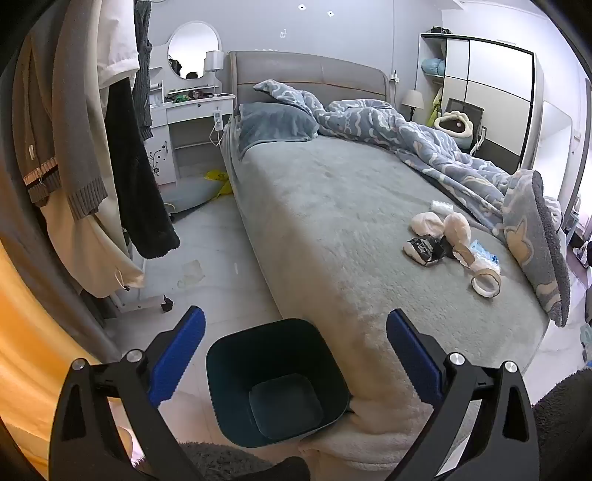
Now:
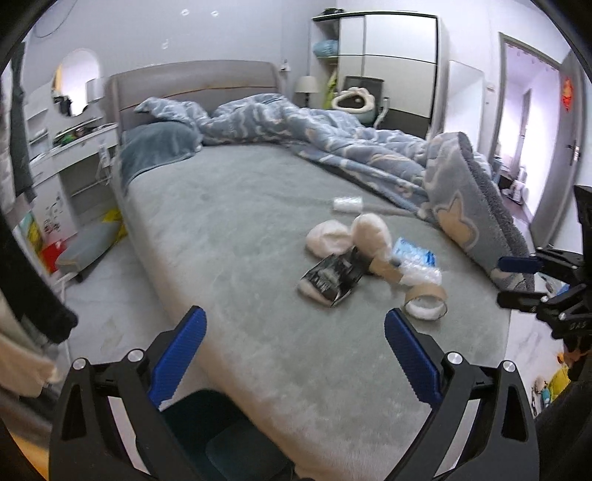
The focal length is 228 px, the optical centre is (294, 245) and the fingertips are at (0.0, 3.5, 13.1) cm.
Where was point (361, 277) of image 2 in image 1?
[445, 256]
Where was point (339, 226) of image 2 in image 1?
[436, 217]
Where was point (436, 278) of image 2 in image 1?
[496, 270]
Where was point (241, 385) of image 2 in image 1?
[347, 305]
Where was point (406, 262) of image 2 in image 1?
[478, 254]
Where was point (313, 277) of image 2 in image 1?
[415, 242]
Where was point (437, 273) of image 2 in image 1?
[497, 268]
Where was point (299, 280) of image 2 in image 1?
[404, 244]
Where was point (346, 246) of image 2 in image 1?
[438, 232]
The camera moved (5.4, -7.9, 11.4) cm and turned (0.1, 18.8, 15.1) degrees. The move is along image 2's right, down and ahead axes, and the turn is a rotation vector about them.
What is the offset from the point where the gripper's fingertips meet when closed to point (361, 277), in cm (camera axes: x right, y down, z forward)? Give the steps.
Match in image 1: (445, 256)
Lens distortion: too large to triangulate
Depth ~ 30.9 cm
Right of the camera ~ 9.5 cm
Down from the camera ~ 4.5 cm
From the fingertips = (right, down, depth) - fingertips = (9.5, 4.5, 30.9) - (0.0, 3.5, 13.1) = (9.5, 1.0, 17.8) cm
Between the fingers? no
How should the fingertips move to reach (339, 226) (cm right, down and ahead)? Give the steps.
Match in image 1: (436, 217)
Lens distortion: too large to triangulate
Depth ~ 33.7 cm
Right of the camera = (x - centre x) * depth / focal length = (339 - 294) * 33.7 / 228 = 6.7 cm
Down from the camera = (y - centre y) * depth / focal length = (226 - 245) * 33.7 / 228 = -2.8 cm
From the fingertips = (right, down, depth) - fingertips = (6.7, -2.8, 33.7) - (0.0, 3.5, 13.1) = (6.7, -6.3, 20.6) cm
Between the fingers? no
